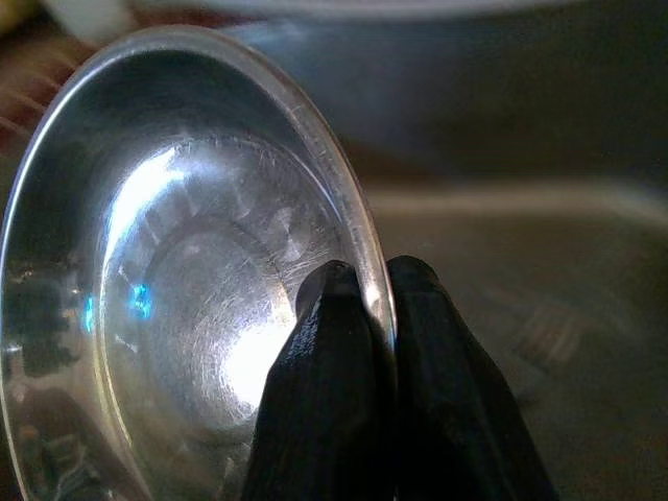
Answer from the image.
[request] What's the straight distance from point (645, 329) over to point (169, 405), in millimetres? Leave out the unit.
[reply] 251
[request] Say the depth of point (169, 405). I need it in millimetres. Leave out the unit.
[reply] 148
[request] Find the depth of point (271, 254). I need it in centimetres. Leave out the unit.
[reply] 12.4
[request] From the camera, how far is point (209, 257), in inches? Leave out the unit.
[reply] 5.4
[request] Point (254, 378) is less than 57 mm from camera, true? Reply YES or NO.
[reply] NO
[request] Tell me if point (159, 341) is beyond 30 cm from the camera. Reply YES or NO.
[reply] NO
